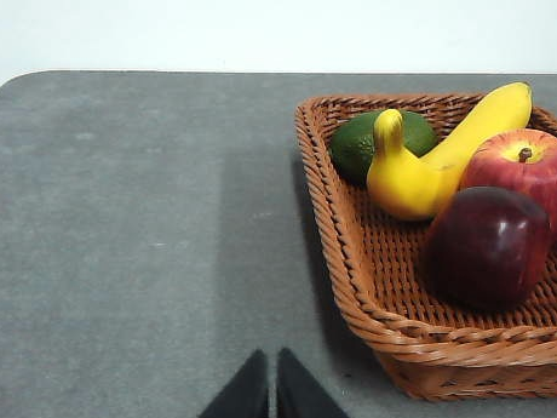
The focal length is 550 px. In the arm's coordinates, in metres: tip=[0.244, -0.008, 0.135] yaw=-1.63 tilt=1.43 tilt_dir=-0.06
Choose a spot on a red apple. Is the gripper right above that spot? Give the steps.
Red apple: at (524, 173)
Spot straight below the gripper: below the image
Gap right in the image ~ 0.144 m
Gap up in the image ~ 0.197 m
Image right, in the arm's axes = (cos(yaw), sin(yaw)) = (cos(-1.63), sin(-1.63)) = (-0.059, -0.998)
Image up, in the arm's axes = (-sin(yaw), cos(yaw)) = (0.998, -0.059)
Move = gap right * image right + gap up * image up = 0.144 * (-0.059, -0.998) + 0.197 * (0.998, -0.059) = (0.188, -0.155) m
New position = tip + move = (0.244, -0.008) + (0.188, -0.155) = (0.432, -0.163) m
Distance to move = sqrt(0.188**2 + (-0.155)**2) = 0.244 m
Lined up (within 0.02 m)? 0.244 >= 0.02, so no
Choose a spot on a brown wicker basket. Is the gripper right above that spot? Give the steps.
Brown wicker basket: at (446, 335)
Spot straight below the gripper: below the image
Gap right in the image ~ 0.067 m
Gap up in the image ~ 0.075 m
Image right, in the arm's axes = (cos(yaw), sin(yaw)) = (cos(-1.63), sin(-1.63)) = (-0.059, -0.998)
Image up, in the arm's axes = (-sin(yaw), cos(yaw)) = (0.998, -0.059)
Move = gap right * image right + gap up * image up = 0.067 * (-0.059, -0.998) + 0.075 * (0.998, -0.059) = (0.071, -0.071) m
New position = tip + move = (0.244, -0.008) + (0.071, -0.071) = (0.315, -0.079) m
Distance to move = sqrt(0.071**2 + (-0.071)**2) = 0.100 m
Lined up (within 0.02 m)? 0.100 >= 0.02, so no
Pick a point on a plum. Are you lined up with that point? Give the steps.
Plum: at (484, 246)
Spot straight below the gripper: below the image
Gap right in the image ~ 0.107 m
Gap up in the image ~ 0.147 m
Image right, in the arm's axes = (cos(yaw), sin(yaw)) = (cos(-1.63), sin(-1.63)) = (-0.059, -0.998)
Image up, in the arm's axes = (-sin(yaw), cos(yaw)) = (0.998, -0.059)
Move = gap right * image right + gap up * image up = 0.107 * (-0.059, -0.998) + 0.147 * (0.998, -0.059) = (0.140, -0.115) m
New position = tip + move = (0.244, -0.008) + (0.140, -0.115) = (0.384, -0.123) m
Distance to move = sqrt(0.140**2 + (-0.115)**2) = 0.181 m
Lined up (within 0.02 m)? 0.181 >= 0.02, so no
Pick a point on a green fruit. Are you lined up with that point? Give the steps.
Green fruit: at (361, 142)
Spot straight below the gripper: below the image
Gap right in the image ~ 0.065 m
Gap up in the image ~ 0.287 m
Image right, in the arm's axes = (cos(yaw), sin(yaw)) = (cos(-1.63), sin(-1.63)) = (-0.059, -0.998)
Image up, in the arm's axes = (-sin(yaw), cos(yaw)) = (0.998, -0.059)
Move = gap right * image right + gap up * image up = 0.065 * (-0.059, -0.998) + 0.287 * (0.998, -0.059) = (0.283, -0.082) m
New position = tip + move = (0.244, -0.008) + (0.283, -0.082) = (0.527, -0.090) m
Distance to move = sqrt(0.283**2 + (-0.082)**2) = 0.295 m
Lined up (within 0.02 m)? 0.295 >= 0.02, so no
